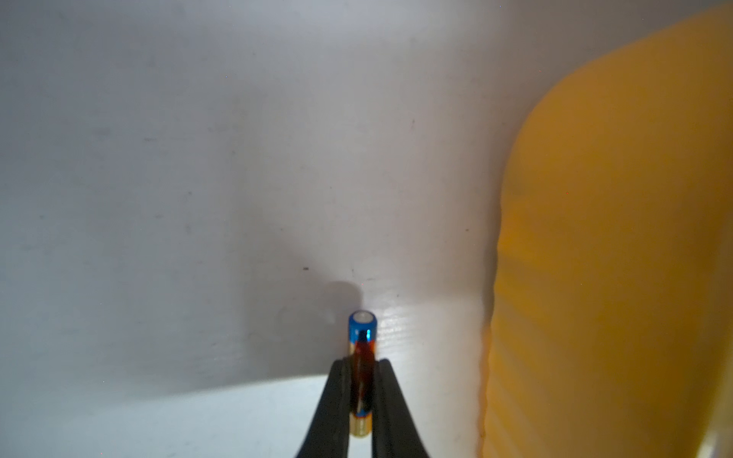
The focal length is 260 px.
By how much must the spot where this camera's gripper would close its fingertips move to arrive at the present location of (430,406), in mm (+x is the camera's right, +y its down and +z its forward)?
(29, 25, 18)

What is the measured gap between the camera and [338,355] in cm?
9.8

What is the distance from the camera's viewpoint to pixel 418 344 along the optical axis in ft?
0.34

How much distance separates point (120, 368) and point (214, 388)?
0.03 metres

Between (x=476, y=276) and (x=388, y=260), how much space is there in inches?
1.48

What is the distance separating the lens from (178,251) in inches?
3.03

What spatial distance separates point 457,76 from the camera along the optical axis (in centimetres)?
8.0

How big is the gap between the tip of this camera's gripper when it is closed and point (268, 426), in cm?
4.3

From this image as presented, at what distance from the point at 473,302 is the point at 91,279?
128 millimetres

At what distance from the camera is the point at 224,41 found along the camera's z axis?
67 mm

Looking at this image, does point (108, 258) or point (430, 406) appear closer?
point (108, 258)

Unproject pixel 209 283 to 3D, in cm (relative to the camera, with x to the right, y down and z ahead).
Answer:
(-4.9, 1.7, 8.1)

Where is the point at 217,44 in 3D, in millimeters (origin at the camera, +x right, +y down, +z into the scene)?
(-38, -44, 67)

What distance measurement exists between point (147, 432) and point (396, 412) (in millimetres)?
88

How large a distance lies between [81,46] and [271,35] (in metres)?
0.04

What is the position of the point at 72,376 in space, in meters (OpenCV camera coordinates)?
(-0.089, 0.044, 0.078)

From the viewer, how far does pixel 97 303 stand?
0.247 feet

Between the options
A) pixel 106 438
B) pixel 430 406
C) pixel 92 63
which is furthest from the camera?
pixel 430 406

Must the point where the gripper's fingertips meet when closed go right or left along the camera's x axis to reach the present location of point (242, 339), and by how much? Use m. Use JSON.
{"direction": "left", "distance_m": 0.042}

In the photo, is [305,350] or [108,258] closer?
[108,258]

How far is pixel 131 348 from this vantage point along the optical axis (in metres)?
0.08

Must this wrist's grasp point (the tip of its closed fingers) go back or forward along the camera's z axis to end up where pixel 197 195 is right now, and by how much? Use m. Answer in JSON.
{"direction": "back", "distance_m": 0.021}

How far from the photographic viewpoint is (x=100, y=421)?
83 mm

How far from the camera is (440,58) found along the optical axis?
78mm

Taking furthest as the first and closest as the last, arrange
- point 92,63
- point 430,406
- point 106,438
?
point 430,406 > point 106,438 > point 92,63

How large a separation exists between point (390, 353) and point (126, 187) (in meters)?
0.10

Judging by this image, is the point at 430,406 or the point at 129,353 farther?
the point at 430,406
